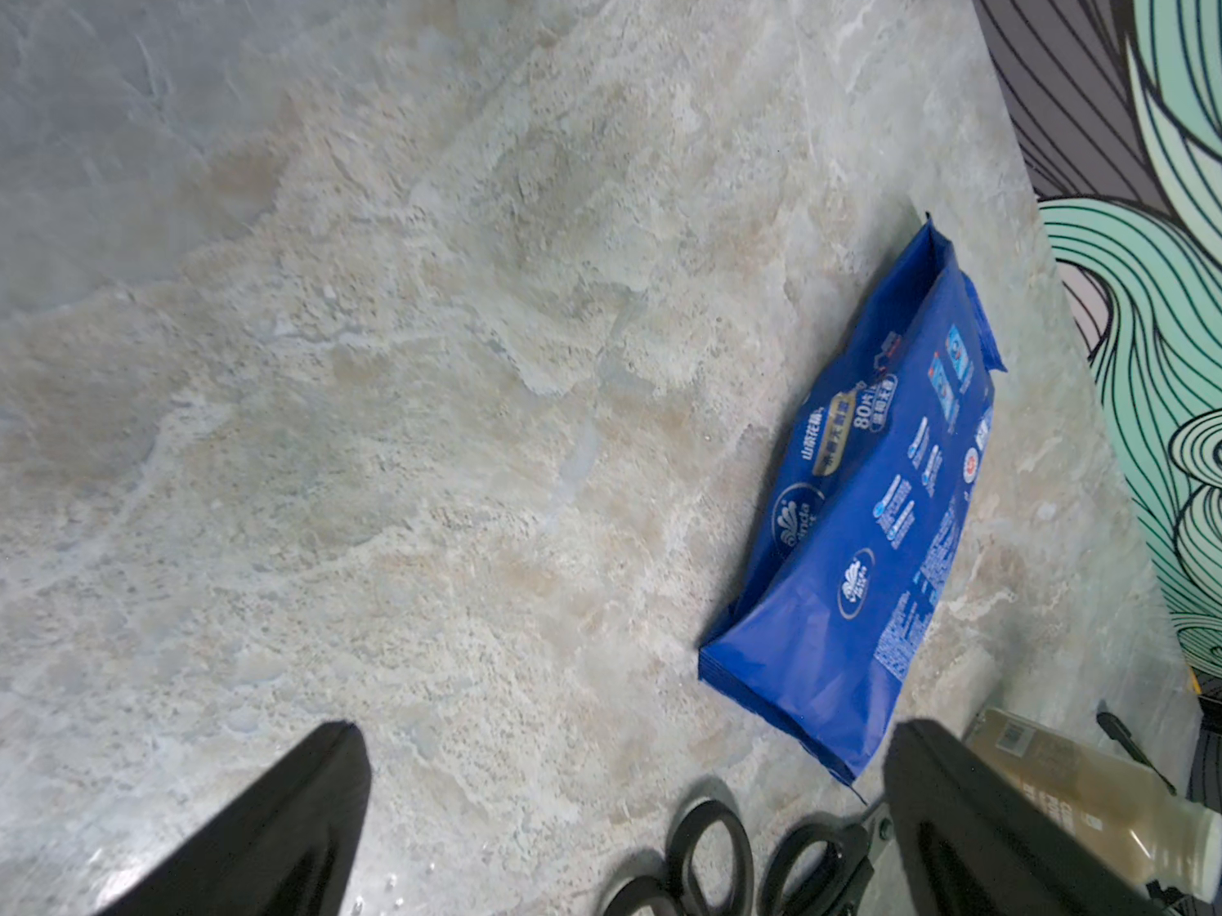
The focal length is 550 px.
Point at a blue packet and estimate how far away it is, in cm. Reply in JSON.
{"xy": [809, 650], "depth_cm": 22.1}
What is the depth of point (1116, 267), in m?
0.414
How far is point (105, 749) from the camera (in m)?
0.121
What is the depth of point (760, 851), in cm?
24.4
